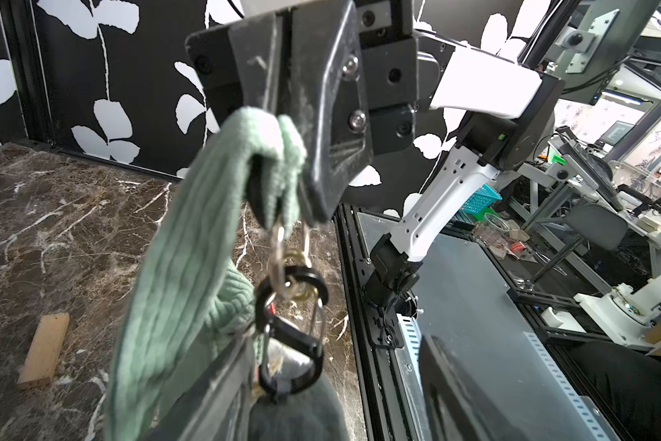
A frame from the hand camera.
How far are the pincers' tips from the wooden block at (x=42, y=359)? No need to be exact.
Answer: 0.41m from the fingertips.
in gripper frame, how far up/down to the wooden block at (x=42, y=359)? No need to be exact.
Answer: It's 0.20m down in the gripper's frame.
